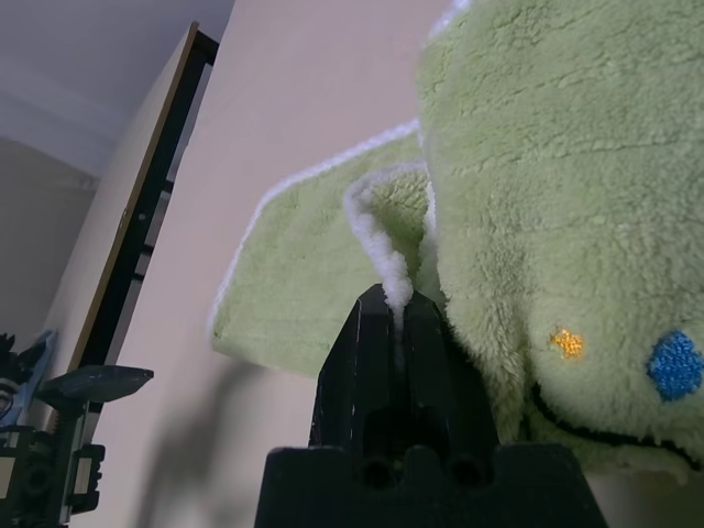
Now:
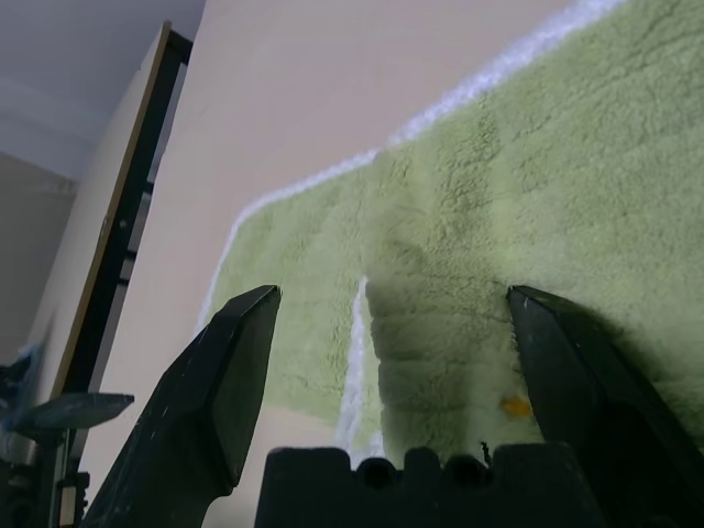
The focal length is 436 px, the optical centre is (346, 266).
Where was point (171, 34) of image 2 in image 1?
[197, 35]
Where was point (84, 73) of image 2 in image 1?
[110, 72]
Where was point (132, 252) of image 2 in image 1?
[149, 246]
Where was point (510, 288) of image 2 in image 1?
hidden
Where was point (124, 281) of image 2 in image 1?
[139, 276]
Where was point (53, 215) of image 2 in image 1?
[72, 210]
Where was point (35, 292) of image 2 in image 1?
[51, 284]
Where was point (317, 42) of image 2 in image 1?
[346, 32]
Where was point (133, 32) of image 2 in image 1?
[160, 34]
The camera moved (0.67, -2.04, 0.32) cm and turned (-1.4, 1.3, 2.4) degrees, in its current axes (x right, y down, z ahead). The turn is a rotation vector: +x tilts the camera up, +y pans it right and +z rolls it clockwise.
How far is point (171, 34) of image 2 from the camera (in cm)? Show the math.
Match in image 1: (197, 35)
Lens distortion: small
With the camera's turn undone = (197, 35) rotated by (1.4, -1.3, -2.4) degrees = (174, 26)
Disparity in y = 26 - 34 = -8 px, too small to triangulate
Depth ≈ 127.3 cm
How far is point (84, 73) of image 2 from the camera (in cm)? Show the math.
Match in image 1: (110, 72)
Lens distortion: small
With the camera's turn undone = (110, 72) rotated by (1.4, -1.3, -2.4) degrees = (86, 67)
Disparity in y = 67 - 73 = -6 px, too small to triangulate
Depth ≈ 154.1 cm
